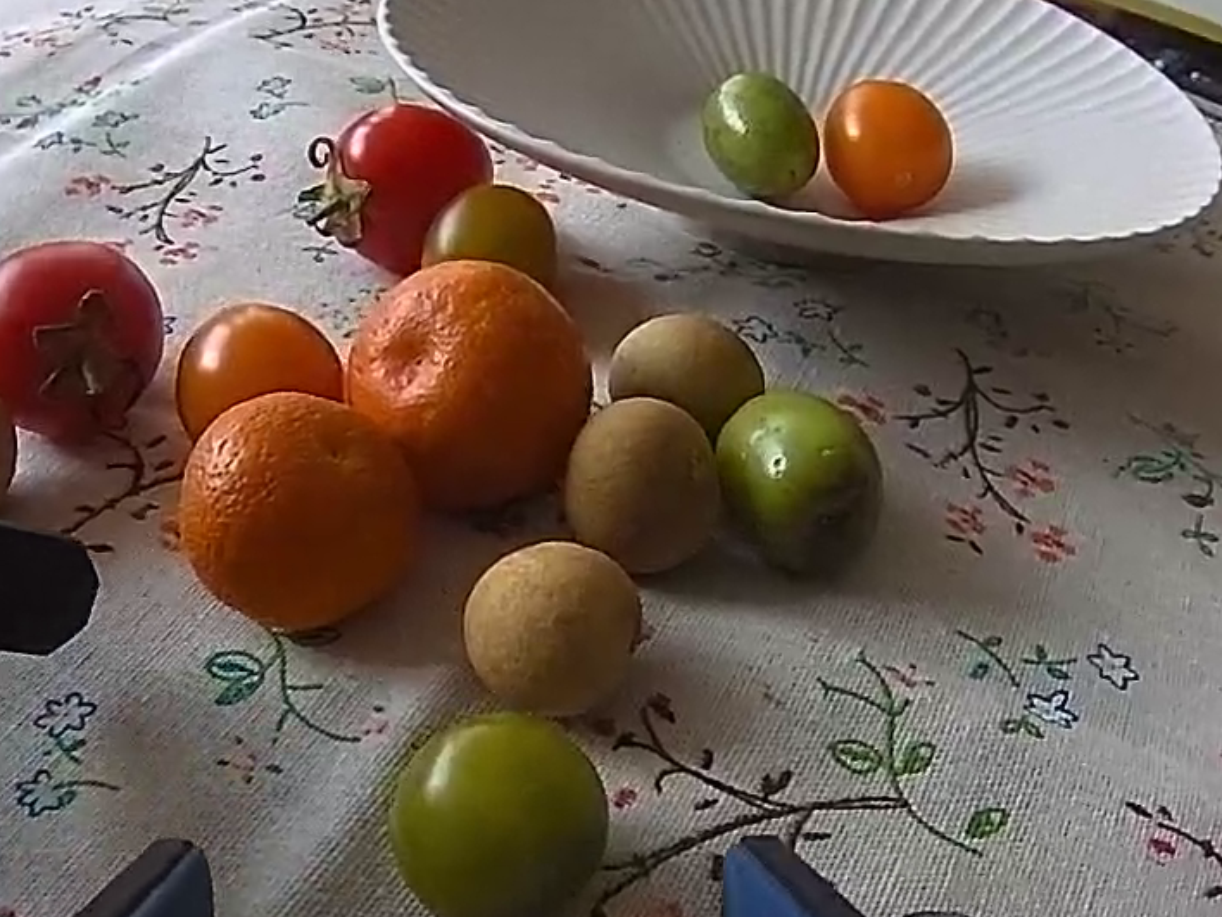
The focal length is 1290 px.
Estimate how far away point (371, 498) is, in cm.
18.7
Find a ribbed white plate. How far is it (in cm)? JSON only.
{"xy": [584, 42], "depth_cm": 32.1}
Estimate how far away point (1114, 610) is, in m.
0.197
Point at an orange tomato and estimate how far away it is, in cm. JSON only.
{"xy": [882, 135], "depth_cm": 27.5}
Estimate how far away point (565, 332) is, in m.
0.204
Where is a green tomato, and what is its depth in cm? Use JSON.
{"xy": [756, 128], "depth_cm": 27.6}
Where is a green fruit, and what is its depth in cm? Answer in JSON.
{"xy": [497, 814], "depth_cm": 14.9}
